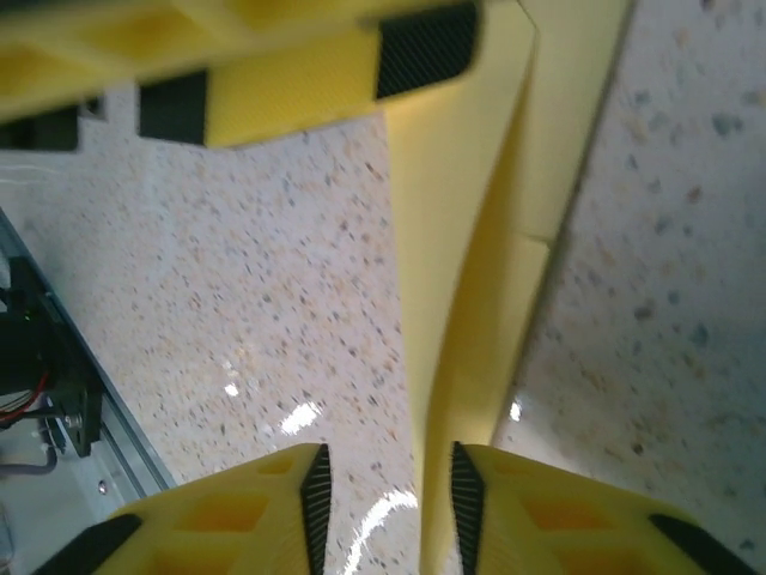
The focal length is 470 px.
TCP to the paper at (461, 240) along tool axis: 4.0 centimetres
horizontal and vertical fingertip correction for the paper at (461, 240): right: 1.7 centimetres and up: 3.3 centimetres
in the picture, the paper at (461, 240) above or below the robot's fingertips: above
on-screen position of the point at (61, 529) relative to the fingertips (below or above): below
